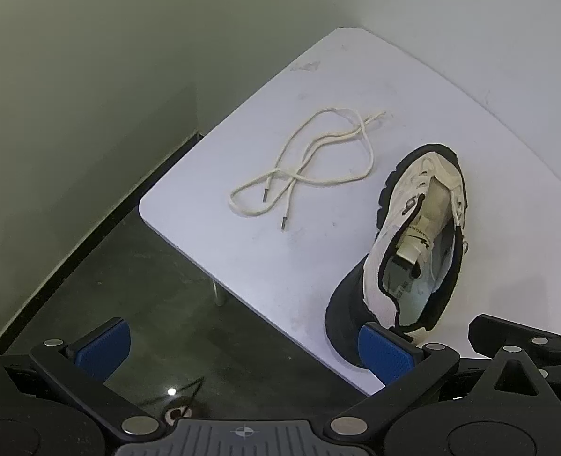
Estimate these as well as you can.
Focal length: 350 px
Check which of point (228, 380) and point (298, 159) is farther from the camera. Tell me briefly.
Point (228, 380) is farther.
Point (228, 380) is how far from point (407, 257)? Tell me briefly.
74.6 centimetres or so.
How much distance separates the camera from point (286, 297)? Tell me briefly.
It's 32.2 centimetres away.
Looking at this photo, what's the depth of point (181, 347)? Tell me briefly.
Around 88.9 centimetres.
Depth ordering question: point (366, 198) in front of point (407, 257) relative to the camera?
No
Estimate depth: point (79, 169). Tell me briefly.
It's roughly 69.1 centimetres from the lens.
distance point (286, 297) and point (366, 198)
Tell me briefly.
Around 13.3 centimetres, point to point.
